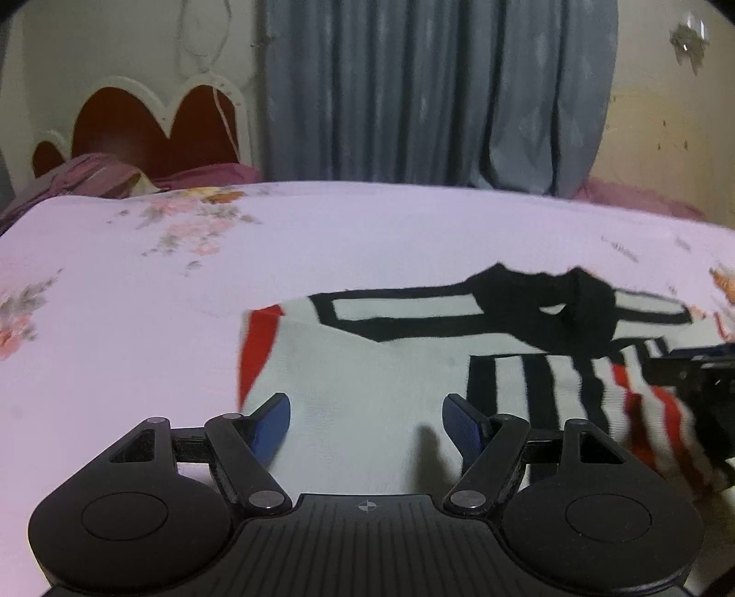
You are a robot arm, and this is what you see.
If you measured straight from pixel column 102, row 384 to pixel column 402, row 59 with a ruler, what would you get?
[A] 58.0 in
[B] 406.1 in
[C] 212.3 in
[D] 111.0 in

[A] 58.0 in

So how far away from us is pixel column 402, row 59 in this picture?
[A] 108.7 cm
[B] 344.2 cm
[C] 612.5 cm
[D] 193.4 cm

[A] 108.7 cm

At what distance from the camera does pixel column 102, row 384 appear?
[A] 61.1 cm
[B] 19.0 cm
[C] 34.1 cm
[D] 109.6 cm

[B] 19.0 cm

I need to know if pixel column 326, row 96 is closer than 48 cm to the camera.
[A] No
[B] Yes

[A] No

